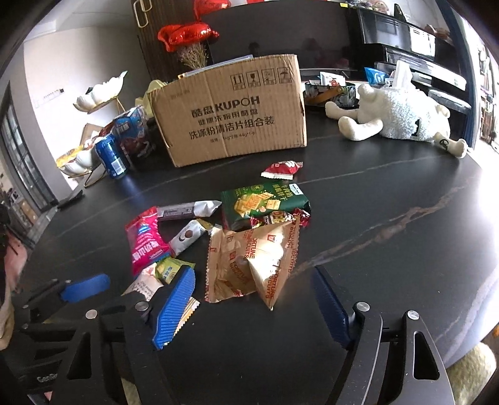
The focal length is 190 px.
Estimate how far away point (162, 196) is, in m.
0.279
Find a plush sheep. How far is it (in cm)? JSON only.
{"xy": [395, 113], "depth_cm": 24.0}
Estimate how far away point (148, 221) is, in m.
0.200
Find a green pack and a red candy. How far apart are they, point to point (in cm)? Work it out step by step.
Green pack: at (257, 200), depth ≈ 19.6 cm
Red candy: at (284, 170), depth ≈ 21.3 cm
Offset across the image ≈ 4.8 cm
Depth offset = 21.3 − 19.6 = 1.7 cm
Distance = √(offset across the image² + depth offset²) = √(4.8² + 1.7²) = 5.1 cm
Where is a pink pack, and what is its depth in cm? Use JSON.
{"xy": [148, 246], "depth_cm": 18.0}
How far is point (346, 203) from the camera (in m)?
0.195
